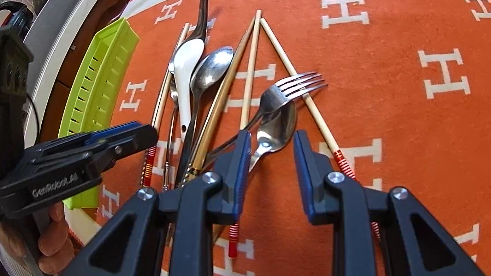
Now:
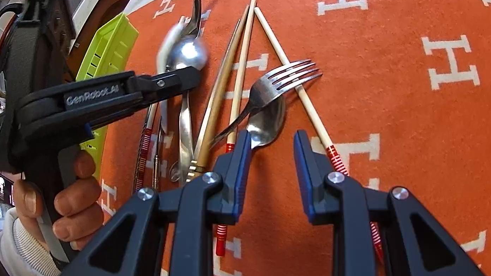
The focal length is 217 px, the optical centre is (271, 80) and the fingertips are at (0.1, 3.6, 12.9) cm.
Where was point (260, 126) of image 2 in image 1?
[271, 133]
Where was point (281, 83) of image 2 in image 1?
[288, 92]
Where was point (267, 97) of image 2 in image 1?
[275, 104]
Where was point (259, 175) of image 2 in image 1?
[270, 178]
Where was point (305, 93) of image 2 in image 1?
[312, 101]
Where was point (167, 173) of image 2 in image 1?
[176, 179]
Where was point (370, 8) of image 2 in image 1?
[371, 23]
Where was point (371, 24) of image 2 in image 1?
[372, 38]
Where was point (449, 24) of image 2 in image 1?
[443, 39]
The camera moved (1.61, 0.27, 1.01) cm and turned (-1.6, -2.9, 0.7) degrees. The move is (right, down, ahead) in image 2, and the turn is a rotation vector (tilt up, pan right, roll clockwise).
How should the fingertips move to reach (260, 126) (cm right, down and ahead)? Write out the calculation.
Same point in image 1: (271, 133)
Lens distortion: small
With the camera's turn undone = (271, 133) rotated by (1.6, 2.9, -0.7) degrees = (283, 127)
Disparity in x = 283 - 260 = 23 px
Pixels from centre = 283 - 271 = 12 px
Depth = (focal length * move right - pixels from centre * move ahead) / disparity = (217 * 1.61 - 12 * 1.01) / 23 = (349.37 - 12.12) / 23 = 337.25 / 23 = 14.7 cm
Right of the camera = (x - centre x) * depth / focal length = (260 - 271) * 14.7 / 217 = -0.7 cm
Down from the camera = (y - centre y) * depth / focal length = (126 - 80) * 14.7 / 217 = 3.1 cm
Offset = (right, down, depth) - fingertips = (-0.7, 3.1, 14.7) - (0.1, 3.6, 12.9) = (-0.8, -0.5, 1.8) cm
Between the fingers? no
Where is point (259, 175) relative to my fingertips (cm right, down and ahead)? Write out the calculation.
Same point in image 1: (270, 178)
Lens distortion: small
With the camera's turn undone = (270, 178) rotated by (1.6, 2.9, -0.7) degrees = (282, 171)
Disparity in x = 282 - 259 = 23 px
Pixels from centre = 282 - 271 = 11 px
Depth = (focal length * move right - pixels from centre * move ahead) / disparity = (217 * 1.61 - 11 * 1.01) / 23 = (349.37 - 11.11) / 23 = 338.26 / 23 = 14.7 cm
Right of the camera ~ -0.9 cm
Down from the camera ~ 7.0 cm
Offset = (right, down, depth) - fingertips = (-0.9, 7.0, 14.7) - (0.1, 3.6, 12.9) = (-1.0, 3.4, 1.8) cm
Between the fingers? no
